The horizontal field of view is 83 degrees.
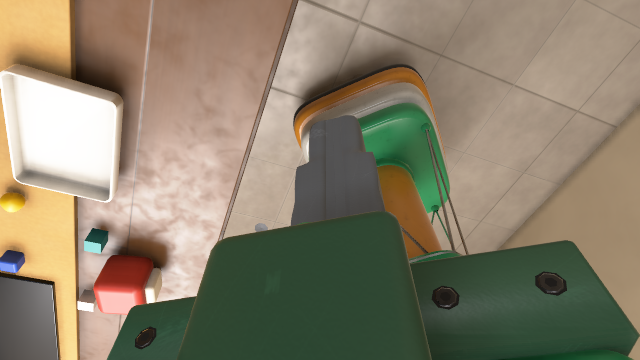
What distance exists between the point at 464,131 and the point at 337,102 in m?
0.556

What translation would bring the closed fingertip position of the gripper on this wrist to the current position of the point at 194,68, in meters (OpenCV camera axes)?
(-0.148, -0.109, 0.243)

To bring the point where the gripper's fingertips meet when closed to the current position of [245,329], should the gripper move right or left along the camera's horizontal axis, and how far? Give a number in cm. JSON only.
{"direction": "left", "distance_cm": 1.8}

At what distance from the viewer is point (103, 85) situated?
0.407 meters

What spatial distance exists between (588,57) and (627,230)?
2.024 feet

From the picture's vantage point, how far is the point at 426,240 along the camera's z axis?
2.682ft

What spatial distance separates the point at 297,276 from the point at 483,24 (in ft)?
4.297

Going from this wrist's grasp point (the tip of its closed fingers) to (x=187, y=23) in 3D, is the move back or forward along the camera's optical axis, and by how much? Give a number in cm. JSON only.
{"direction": "forward", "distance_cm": 21.5}

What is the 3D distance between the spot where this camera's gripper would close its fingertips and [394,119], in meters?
0.873

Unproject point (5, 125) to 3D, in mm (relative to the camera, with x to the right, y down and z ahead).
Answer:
(-364, -63, 418)

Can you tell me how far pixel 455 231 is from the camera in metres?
1.707

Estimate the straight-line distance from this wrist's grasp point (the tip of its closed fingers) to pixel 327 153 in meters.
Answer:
0.029

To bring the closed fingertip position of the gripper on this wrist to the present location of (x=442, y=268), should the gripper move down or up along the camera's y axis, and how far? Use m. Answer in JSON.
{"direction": "down", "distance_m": 0.032}

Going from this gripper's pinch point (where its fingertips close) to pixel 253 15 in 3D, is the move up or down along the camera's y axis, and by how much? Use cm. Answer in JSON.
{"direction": "up", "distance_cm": 15.4}

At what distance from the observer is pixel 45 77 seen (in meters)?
0.371

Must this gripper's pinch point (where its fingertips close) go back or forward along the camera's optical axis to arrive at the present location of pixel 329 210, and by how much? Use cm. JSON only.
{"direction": "back", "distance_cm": 5.1}

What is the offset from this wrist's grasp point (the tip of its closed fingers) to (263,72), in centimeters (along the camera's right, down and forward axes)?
(-7.2, -10.6, 24.9)

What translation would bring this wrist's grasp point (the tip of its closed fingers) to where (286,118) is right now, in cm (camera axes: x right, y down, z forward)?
(-13.0, -20.8, 114.9)

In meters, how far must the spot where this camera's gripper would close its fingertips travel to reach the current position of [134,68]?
0.338

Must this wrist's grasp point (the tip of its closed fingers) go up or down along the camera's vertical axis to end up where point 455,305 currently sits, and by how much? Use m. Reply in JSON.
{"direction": "down", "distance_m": 0.037}
